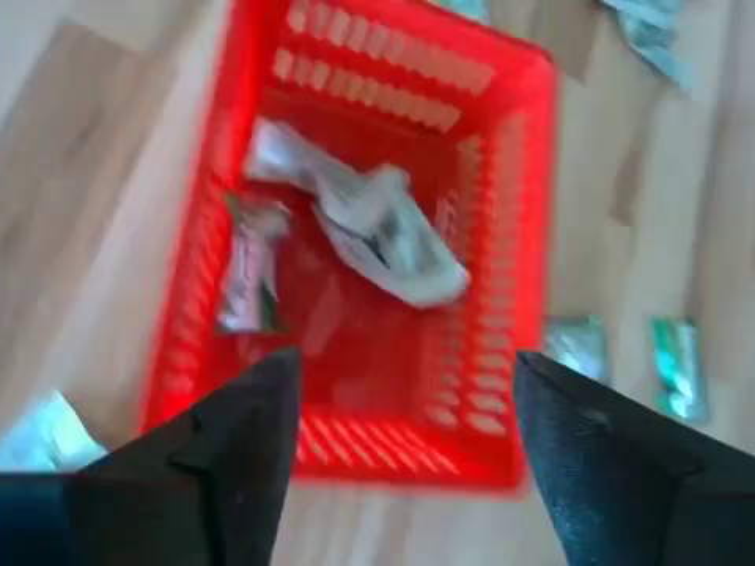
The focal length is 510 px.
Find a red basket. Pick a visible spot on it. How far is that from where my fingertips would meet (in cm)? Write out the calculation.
Where the fingertips would meet: at (416, 376), depth ≈ 11.0 cm
Red basket: at (419, 93), depth ≈ 20.1 cm
Ahead = object depth - fingertip depth = 20.1 - 11.0 = 9.1 cm
Right of the fingertips ≈ 1.0 cm
Down from the fingertips ≈ -9.6 cm
Straight-line distance = √(ahead² + right² + down²) = √(9.1² + 1.0² + (-9.6)²) = 13.3 cm
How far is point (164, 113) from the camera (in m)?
0.19
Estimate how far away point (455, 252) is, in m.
0.21
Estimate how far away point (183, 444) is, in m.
0.07
